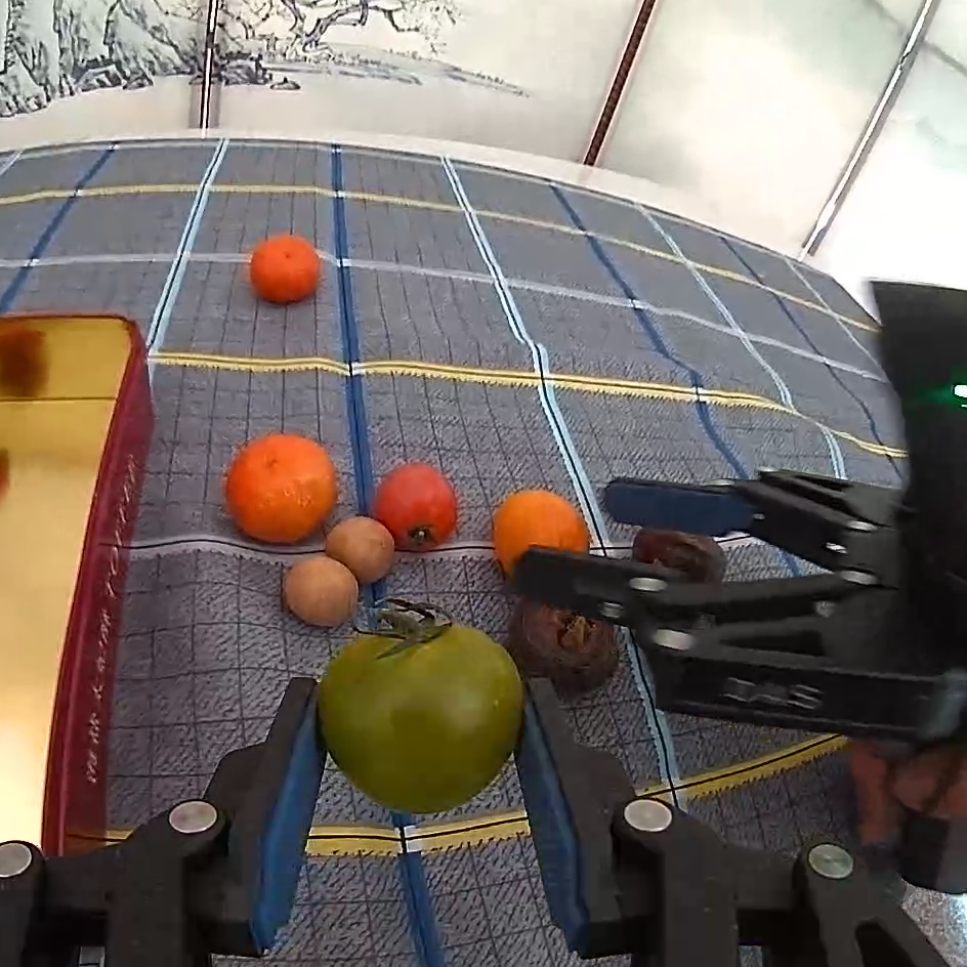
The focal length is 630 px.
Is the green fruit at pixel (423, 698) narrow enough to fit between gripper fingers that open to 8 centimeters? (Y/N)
Y

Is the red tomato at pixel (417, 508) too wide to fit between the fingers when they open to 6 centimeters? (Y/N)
N

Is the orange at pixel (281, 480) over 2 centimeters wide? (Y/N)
Y

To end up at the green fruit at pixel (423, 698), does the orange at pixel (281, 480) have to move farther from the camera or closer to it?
closer

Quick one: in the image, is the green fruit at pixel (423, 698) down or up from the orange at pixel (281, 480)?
down

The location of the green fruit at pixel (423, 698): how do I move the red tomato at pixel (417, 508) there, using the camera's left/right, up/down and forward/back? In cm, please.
0.2 right / 3.7 down / 12.9 back

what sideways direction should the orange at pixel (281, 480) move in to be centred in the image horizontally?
right

